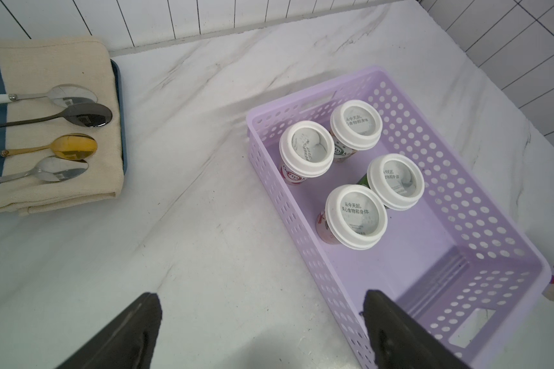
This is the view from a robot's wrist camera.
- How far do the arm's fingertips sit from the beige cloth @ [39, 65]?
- 42.5 cm
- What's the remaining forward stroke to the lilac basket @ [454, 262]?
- 17.9 cm
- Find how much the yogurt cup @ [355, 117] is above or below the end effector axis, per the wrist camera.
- Up 1.9 cm
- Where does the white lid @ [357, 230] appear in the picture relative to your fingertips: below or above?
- Above
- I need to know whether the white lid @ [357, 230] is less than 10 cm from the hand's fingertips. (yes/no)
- No
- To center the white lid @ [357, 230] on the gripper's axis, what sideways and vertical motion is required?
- Right 11.8 cm; down 7.5 cm
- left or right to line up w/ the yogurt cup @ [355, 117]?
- Right
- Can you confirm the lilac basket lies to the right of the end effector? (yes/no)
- Yes
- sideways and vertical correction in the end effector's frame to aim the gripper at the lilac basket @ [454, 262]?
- Right 30.7 cm; down 17.2 cm
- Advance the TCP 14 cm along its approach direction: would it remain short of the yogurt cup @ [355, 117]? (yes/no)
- Yes
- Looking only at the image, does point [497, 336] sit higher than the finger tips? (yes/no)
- No
